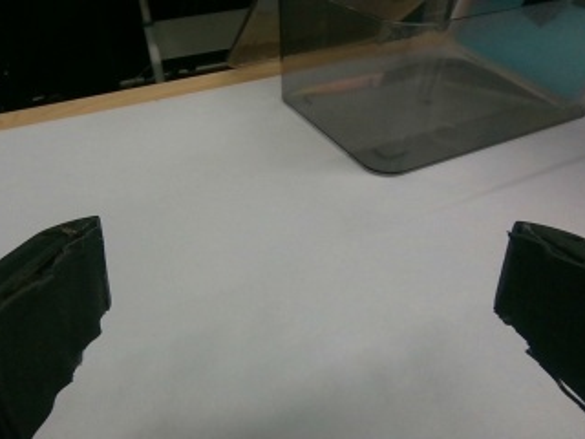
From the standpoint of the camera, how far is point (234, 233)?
23.6 cm

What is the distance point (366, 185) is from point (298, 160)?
0.184 ft

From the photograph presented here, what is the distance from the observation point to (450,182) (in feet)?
0.906

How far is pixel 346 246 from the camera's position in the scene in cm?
22.8

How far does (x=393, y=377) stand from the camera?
16.9 cm

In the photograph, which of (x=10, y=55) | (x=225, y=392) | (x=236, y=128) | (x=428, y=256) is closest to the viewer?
(x=225, y=392)

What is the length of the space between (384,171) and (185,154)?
15.0 centimetres

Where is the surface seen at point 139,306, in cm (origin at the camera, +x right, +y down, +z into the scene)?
(-7.7, 4.4, 19.4)

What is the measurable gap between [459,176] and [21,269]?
273 mm

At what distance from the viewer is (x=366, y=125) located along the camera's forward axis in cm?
27.0

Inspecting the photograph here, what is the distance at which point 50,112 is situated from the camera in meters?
0.404

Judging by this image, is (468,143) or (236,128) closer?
(468,143)

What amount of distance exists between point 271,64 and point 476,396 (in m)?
0.391

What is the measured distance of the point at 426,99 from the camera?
0.817ft

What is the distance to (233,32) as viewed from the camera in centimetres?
167.1

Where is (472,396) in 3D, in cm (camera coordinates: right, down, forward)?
(7.2, 7.1, 16.3)

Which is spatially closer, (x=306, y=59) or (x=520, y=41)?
(x=520, y=41)
